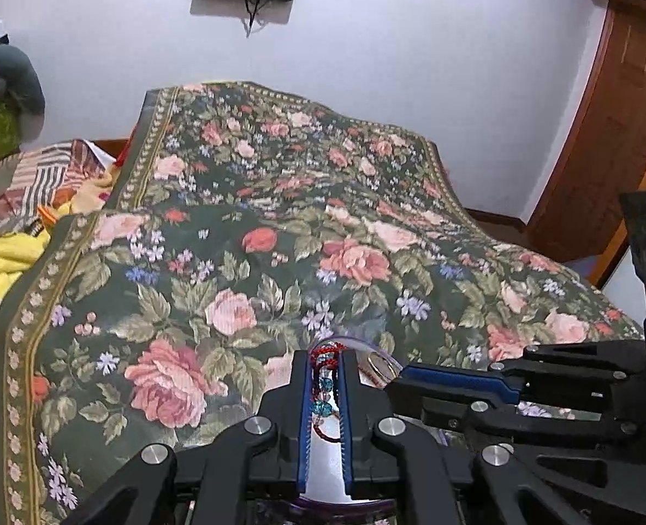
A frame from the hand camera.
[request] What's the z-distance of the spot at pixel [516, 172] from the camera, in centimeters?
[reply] Approximately 190.4 centimeters.
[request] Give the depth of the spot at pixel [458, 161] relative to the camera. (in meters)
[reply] It's roughly 1.779 meters from the lens.
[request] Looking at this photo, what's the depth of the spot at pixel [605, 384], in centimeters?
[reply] The spot at pixel [605, 384] sits about 9.9 centimeters away.
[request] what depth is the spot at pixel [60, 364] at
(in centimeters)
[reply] About 14.5 centimeters from the camera.
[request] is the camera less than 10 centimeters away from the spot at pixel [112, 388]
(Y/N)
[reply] N
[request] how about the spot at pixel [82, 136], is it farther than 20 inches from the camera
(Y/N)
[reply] Y
